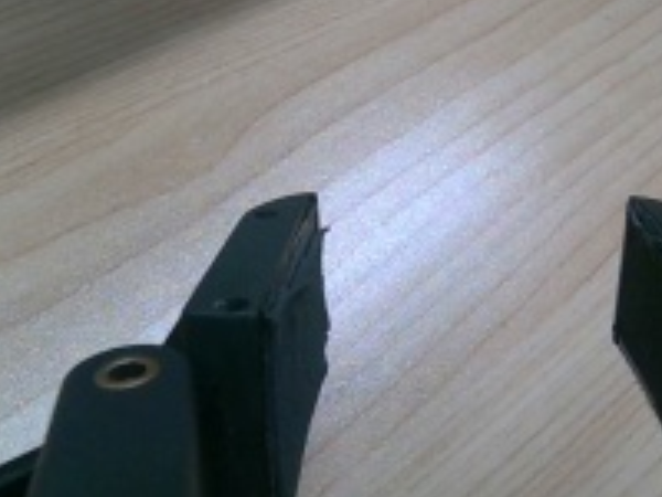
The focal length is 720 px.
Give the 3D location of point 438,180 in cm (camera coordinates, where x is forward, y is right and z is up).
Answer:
(16.5, 2.5, 1.6)

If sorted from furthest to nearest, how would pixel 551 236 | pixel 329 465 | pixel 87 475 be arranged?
pixel 551 236 > pixel 329 465 > pixel 87 475

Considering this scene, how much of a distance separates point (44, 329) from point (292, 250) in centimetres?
6.6

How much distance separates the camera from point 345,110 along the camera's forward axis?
0.17 meters

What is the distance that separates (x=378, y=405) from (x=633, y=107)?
0.11 m

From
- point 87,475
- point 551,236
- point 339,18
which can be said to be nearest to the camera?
point 87,475

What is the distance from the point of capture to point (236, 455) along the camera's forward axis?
84 mm

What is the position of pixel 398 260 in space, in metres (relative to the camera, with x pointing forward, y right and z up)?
(0.154, 0.015, -0.003)

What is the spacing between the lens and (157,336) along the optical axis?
0.14 metres

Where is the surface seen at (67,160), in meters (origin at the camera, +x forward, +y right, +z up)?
(0.155, -0.053, 0.018)

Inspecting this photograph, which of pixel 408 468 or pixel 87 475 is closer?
pixel 87 475

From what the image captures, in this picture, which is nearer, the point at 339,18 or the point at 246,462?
the point at 246,462

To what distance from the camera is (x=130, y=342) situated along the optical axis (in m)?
0.14

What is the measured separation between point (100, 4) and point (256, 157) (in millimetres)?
52

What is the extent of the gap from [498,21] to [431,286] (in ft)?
0.27

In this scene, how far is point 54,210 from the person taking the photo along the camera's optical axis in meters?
0.15

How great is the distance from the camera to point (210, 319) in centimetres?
8.0

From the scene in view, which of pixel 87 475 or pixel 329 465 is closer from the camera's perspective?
pixel 87 475

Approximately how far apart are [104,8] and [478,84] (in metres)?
0.09

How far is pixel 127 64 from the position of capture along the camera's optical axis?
16.8 cm

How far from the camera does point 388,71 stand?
0.582 ft

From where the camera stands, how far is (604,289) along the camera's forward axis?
158 millimetres

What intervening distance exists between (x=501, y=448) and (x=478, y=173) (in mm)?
64
